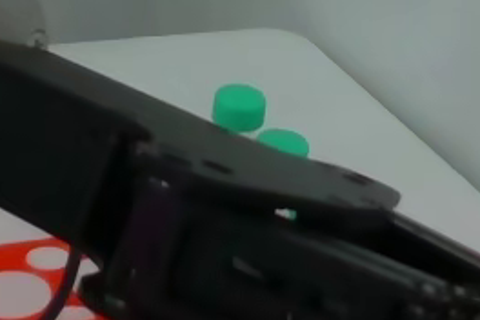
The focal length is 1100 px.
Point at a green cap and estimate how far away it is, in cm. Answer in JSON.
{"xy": [239, 106], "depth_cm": 49.3}
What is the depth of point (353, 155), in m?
0.68
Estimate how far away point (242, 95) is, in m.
0.50
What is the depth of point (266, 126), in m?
0.69
